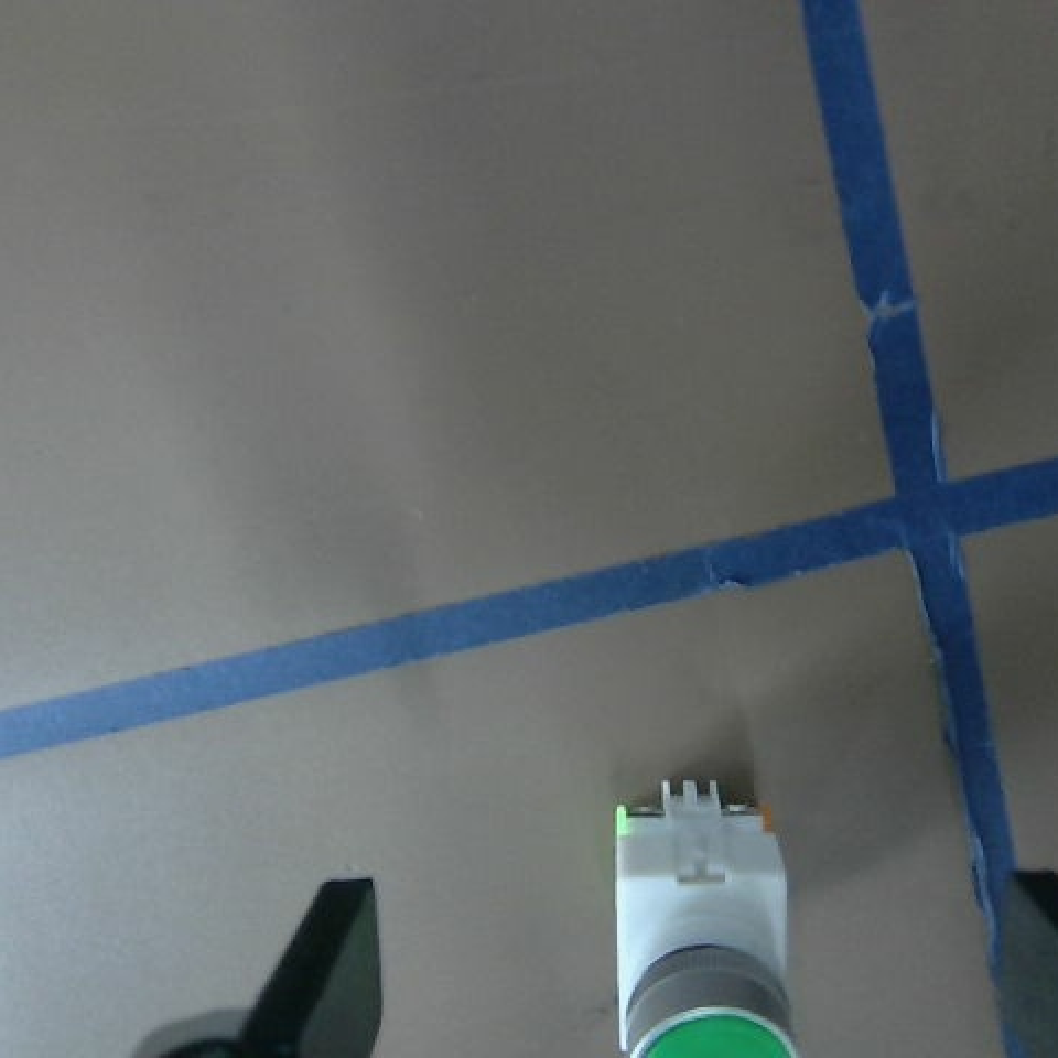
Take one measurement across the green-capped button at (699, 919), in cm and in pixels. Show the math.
Physical size ≈ 3.0 cm
Edge pixels: (616, 922), (788, 916)
Size in pixels = sqrt((788 - 616)^2 + (922 - 916)^2) = 172 px
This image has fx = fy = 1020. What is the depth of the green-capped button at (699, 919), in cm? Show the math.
Depth = focal length * physical size / size in pixels = 1020 * 3.0 / 172 = 17.8 cm
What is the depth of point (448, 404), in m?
0.193
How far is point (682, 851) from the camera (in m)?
0.185
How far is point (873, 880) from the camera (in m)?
0.214
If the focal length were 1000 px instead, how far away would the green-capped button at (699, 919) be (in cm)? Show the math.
Depth = focal length * physical size / size in pixels = 1000 * 3.0 / 172 = 17.4 cm
